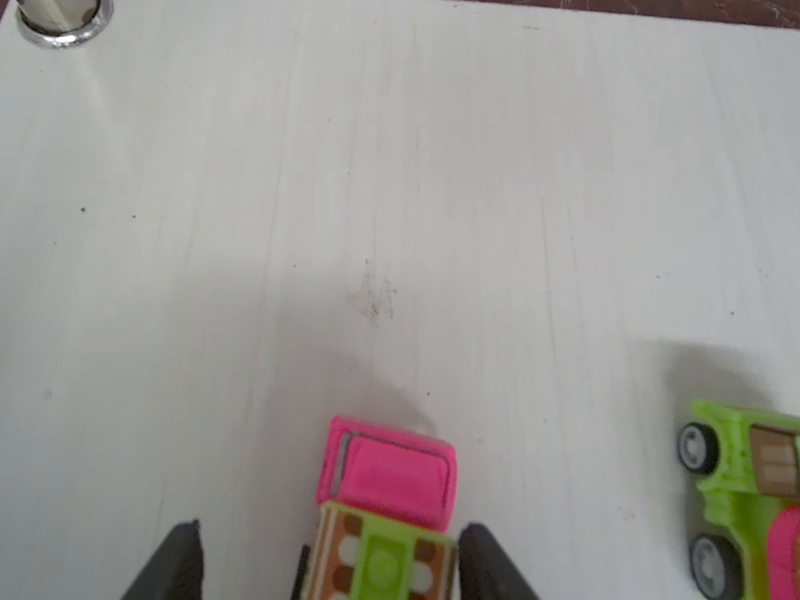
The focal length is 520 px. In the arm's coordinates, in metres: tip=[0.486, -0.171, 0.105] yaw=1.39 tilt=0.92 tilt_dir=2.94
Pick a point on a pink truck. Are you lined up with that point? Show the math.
Pink truck: at (373, 569)
Where the gripper would land if lowered vertically: (333, 561)
Error right in the picture ≈ 0.006 m
Error up in the picture ≈ -0.001 m
Picture right, in the arm's axes = (cos(yaw), sin(yaw)) = (cos(1.39), sin(1.39)) = (0.180, 0.984)
Picture up, in the arm's axes = (-sin(yaw), cos(yaw)) = (-0.984, 0.180)
Move = error right * picture right + error up * picture up = 0.006 * (0.180, 0.984) + (-0.001) * (-0.984, 0.180) = (0.002, 0.006) m
Goal = tip + move = (0.486, -0.171) + (0.002, 0.006) = (0.488, -0.165) m
Length of the move = sqrt(0.002^2 + 0.006^2) = 0.006 m
Lined up (within 0.02 m)? 0.006 < 0.02, so yes
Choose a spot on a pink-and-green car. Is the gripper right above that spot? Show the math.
Pink-and-green car: at (799, 552)
Where the gripper would land if lowered vertically: (333, 561)
Error right in the picture ≈ 0.088 m
Error up in the picture ≈ 0.000 m
Picture right, in the arm's axes = (cos(yaw), sin(yaw)) = (cos(1.39), sin(1.39)) = (0.180, 0.984)
Picture up, in the arm's axes = (-sin(yaw), cos(yaw)) = (-0.984, 0.180)
Move = error right * picture right + error up * picture up = 0.088 * (0.180, 0.984) + 0.000 * (-0.984, 0.180) = (0.016, 0.087) m
Goal = tip + move = (0.486, -0.171) + (0.016, 0.087) = (0.502, -0.084) m
Length of the move = sqrt(0.016^2 + 0.087^2) = 0.088 m
Lined up (within 0.02 m)? 0.088 >= 0.02, so no
